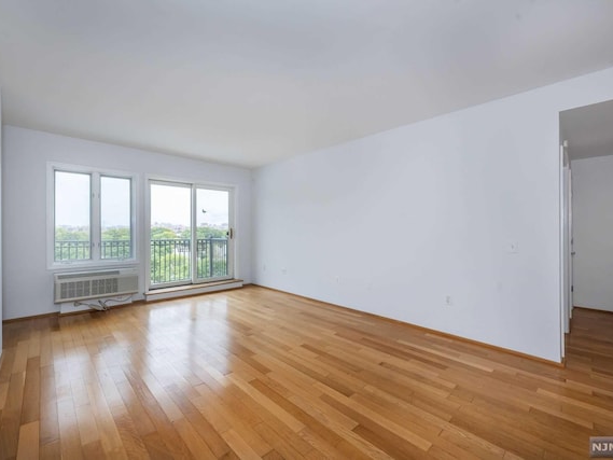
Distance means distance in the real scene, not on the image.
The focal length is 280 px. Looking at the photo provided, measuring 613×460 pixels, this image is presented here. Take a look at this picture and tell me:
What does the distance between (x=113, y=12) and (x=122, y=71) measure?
763 mm

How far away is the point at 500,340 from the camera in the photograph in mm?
2959

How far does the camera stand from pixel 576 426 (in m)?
1.82

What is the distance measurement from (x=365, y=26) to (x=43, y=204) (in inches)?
185

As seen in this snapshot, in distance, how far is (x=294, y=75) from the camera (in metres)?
2.46

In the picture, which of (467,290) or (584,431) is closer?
(584,431)

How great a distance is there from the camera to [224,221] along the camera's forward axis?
5.97m

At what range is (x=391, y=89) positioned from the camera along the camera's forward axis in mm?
2740

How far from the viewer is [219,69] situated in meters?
2.35

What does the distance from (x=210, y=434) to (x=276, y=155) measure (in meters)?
4.40

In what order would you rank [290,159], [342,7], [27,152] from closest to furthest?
[342,7] < [27,152] < [290,159]

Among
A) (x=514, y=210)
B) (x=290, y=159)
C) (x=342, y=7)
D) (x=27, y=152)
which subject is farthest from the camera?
(x=290, y=159)

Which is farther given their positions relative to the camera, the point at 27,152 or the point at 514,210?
the point at 27,152

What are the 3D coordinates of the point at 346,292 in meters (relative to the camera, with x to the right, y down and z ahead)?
(0.62, 0.98, 4.36)

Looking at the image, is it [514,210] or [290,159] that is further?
[290,159]

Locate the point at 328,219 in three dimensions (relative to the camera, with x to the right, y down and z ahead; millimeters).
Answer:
(352, -182, 4660)

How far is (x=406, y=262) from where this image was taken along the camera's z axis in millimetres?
3666

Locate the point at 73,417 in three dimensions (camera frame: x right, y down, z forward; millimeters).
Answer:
(-1536, 1235, 1747)

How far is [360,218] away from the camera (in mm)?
4175

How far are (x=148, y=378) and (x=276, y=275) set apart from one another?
138 inches

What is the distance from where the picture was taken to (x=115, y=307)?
169 inches

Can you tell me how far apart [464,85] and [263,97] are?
1.97 m

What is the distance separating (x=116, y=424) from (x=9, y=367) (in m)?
1.58
